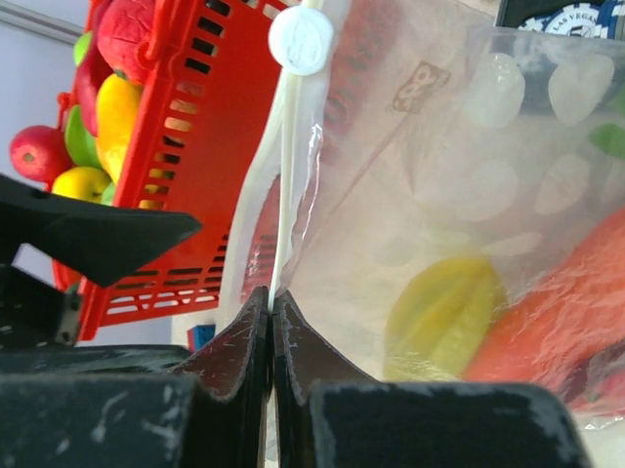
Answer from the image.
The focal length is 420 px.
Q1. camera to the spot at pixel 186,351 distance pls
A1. It's about 15.9cm away.

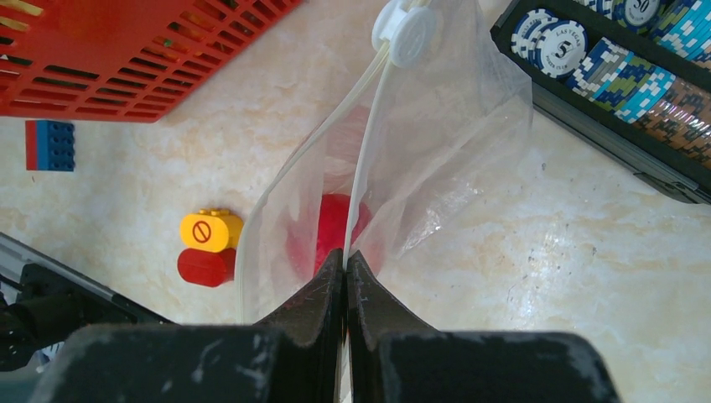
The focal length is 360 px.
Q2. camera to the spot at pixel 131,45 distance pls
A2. It's about 29.2cm away.

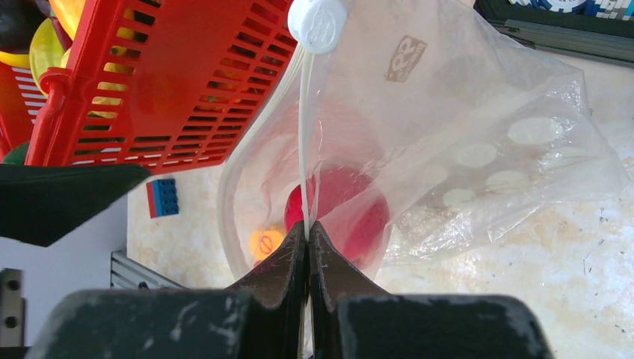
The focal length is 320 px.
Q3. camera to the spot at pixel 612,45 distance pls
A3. It's about 20.7cm away.

